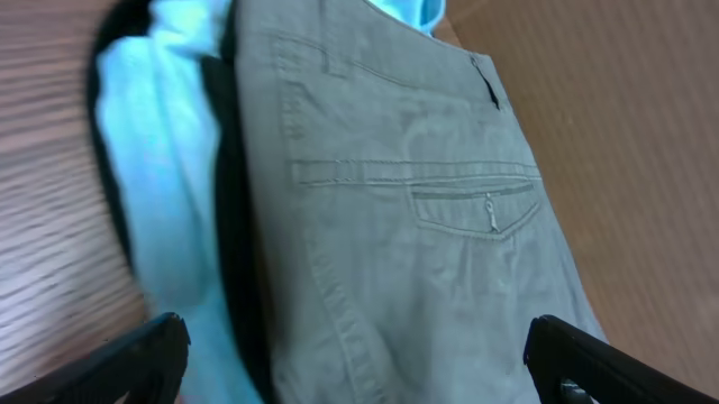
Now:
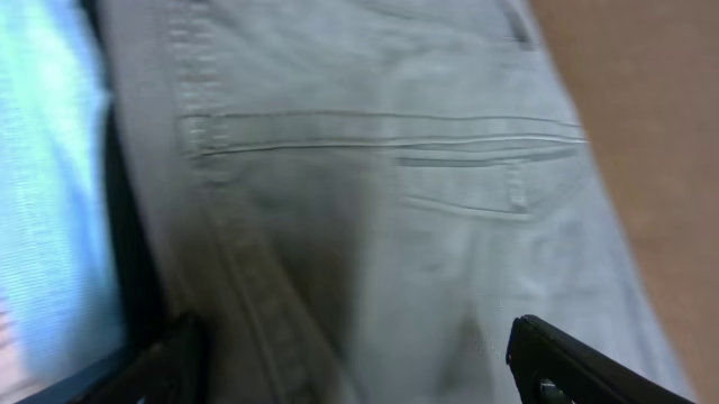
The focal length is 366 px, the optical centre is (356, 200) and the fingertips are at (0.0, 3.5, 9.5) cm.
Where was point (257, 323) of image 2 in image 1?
[328, 308]
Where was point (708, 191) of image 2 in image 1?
[630, 219]
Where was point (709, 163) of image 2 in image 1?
[630, 197]
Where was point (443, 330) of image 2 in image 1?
[447, 317]
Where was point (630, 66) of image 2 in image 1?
[572, 119]
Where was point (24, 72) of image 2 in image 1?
[165, 130]
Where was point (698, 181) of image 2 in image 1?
[623, 211]
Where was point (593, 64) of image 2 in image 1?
[546, 116]
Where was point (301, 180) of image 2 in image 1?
[353, 208]
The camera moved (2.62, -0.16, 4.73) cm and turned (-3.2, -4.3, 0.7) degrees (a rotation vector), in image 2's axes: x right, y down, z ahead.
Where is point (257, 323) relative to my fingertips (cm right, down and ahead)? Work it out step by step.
Same point in image 1: (328, 308)
Lens distortion: small
Corrected for the turn = (328, 308) rotated by (3.2, 4.3, -0.7) degrees = (357, 286)
Parallax in x = 357 - 257 = 100 px
Pixels from centre = 357 - 356 = 1 px
Depth = (focal length * move right - pixels from centre * move ahead) / parallax = (366 * 2.62 - 1 * 4.73) / 100 = (958.92 - 4.73) / 100 = 954.19 / 100 = 9.5 cm
Right of the camera = (x - centre x) * depth / focal length = (257 - 356) * 9.5 / 366 = -2.6 cm
Down from the camera = (y - centre y) * depth / focal length = (323 - 200) * 9.5 / 366 = 3.2 cm
From the fingertips = (right, down, depth) - fingertips = (-2.6, 3.2, 9.5) - (0.0, 3.5, 9.5) = (-2.6, -0.3, 0.0) cm
Is that point where the fingertips would close? maybe
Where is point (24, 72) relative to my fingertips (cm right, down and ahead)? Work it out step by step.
Same point in image 1: (165, 130)
Lens distortion: small
Corrected for the turn = (165, 130) rotated by (3.2, 4.3, -0.7) degrees = (196, 114)
Parallax in x = 196 - 24 = 172 px
Pixels from centre = 196 - 356 = -160 px
Depth = (focal length * move right - pixels from centre * move ahead) / parallax = (366 * 2.62 - (-160) * 4.73) / 172 = (958.92 - (-756.8)) / 172 = 1715.72 / 172 = 10.0 cm
Right of the camera = (x - centre x) * depth / focal length = (24 - 356) * 10.0 / 366 = -9.1 cm
Down from the camera = (y - centre y) * depth / focal length = (72 - 200) * 10.0 / 366 = -3.5 cm
From the fingertips = (right, down, depth) - fingertips = (-9.1, -3.5, 10.0) - (0.0, 3.5, 9.5) = (-9.1, -7.0, 0.5) cm
Is that point where the fingertips would close? no
